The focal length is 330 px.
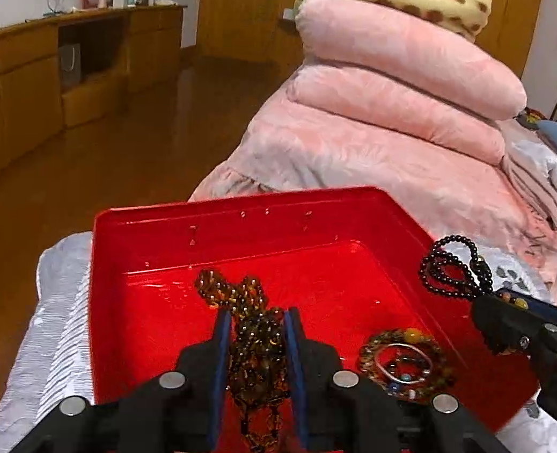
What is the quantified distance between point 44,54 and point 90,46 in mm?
604

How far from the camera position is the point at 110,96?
63.06 inches

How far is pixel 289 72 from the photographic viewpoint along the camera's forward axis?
9.977 feet

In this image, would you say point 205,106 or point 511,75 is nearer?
point 511,75

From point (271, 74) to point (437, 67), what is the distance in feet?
8.22

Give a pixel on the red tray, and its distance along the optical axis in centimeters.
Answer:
(161,242), 24.3 centimeters

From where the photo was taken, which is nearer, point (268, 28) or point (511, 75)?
point (511, 75)

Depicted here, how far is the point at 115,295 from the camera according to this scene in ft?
0.69

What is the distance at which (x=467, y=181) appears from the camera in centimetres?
68.7

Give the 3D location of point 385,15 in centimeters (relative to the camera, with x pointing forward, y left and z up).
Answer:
(64.6, -26.3, 50.3)

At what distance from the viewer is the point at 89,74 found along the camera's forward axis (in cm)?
156.9

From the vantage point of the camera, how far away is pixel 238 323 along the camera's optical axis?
120mm

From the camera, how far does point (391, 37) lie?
0.65 metres

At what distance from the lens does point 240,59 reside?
336.5cm

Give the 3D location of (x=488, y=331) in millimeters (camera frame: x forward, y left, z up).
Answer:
(129, -102, -49)

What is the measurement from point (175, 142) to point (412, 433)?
1.60m

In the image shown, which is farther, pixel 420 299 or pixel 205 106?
pixel 205 106

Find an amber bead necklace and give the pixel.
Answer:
(254, 350)

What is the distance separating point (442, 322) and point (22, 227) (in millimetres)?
1199
